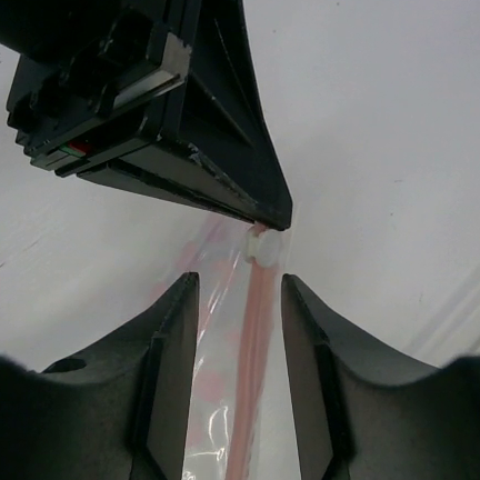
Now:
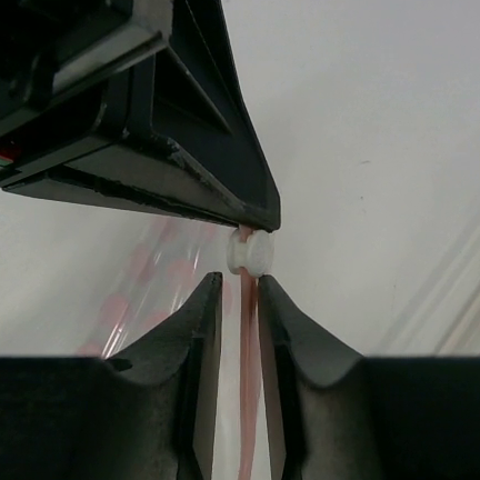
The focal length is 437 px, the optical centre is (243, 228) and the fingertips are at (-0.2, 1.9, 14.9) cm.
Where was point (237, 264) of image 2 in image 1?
[249, 255]
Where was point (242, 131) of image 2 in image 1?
[262, 145]
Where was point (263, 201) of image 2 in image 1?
[276, 203]
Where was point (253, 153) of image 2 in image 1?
[270, 163]
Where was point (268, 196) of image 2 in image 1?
[280, 198]
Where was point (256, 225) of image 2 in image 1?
[269, 222]
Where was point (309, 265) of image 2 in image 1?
[339, 272]
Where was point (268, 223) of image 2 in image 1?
[279, 222]
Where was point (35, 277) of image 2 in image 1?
[91, 267]
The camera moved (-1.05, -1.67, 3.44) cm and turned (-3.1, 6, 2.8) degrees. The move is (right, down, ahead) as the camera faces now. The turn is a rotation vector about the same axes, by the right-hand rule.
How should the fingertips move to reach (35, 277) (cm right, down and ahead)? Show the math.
Match in image 1: (91, 267)
Lens distortion: small
With the camera's turn undone = (91, 267) rotated by (3.1, -6, -2.8) degrees = (40, 253)
Parallax in y = 253 - 277 = -24 px
Pixels from centre = 253 - 228 = 25 px
Depth = (focal length * move down - pixels from centre * move ahead) / parallax = (437 * (-1.67) - 25 * 3.44) / (-24) = (-729.79 - 86) / (-24) = -815.79 / (-24) = 34.0 cm
Right of the camera ≈ -16.4 cm
Down from the camera ≈ 3.9 cm
Offset = (right, down, depth) - fingertips = (-16.4, 3.9, 34.0) - (-0.2, 1.9, 14.9) = (-16.2, 2.0, 19.1) cm
Between the fingers? no
